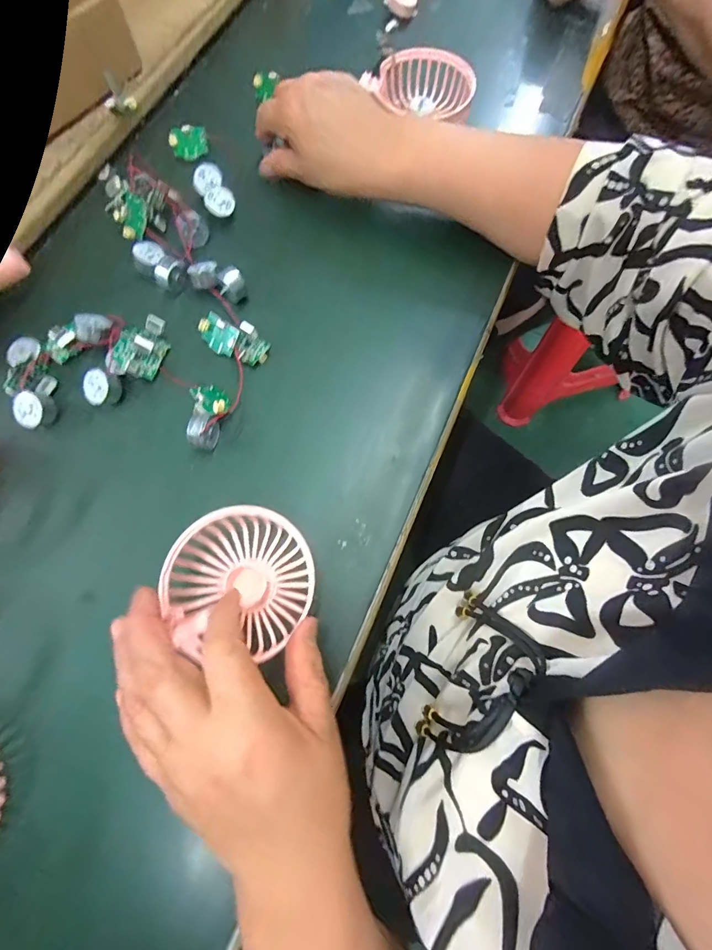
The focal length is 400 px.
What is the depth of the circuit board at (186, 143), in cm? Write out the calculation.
Opposite edges: (168, 143), (208, 143)
True size ≈ 3.7 cm
Size in pixels = 208 − 168 = 40 px
Distance = focal length × true size ÷ size in pixels = 400 × 3.7 ÷ 40 = 37.0 cm
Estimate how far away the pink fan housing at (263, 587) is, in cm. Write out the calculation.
Opposite edges: (256, 505), (257, 664)
True size ≈ 9.9 cm
Size in pixels = √((257 − 256)² + (664 − 505)²) = 159 px
Distance = focal length × true size ÷ size in pixels = 400 × 9.9 ÷ 159 = 24.9 cm
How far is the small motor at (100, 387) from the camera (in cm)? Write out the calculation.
Opposite edges: (81, 387), (123, 387)
True size ≈ 3.1 cm
Size in pixels = 123 − 81 = 42 px
Distance = focal length × true size ÷ size in pixels = 400 × 3.1 ÷ 42 = 29.5 cm
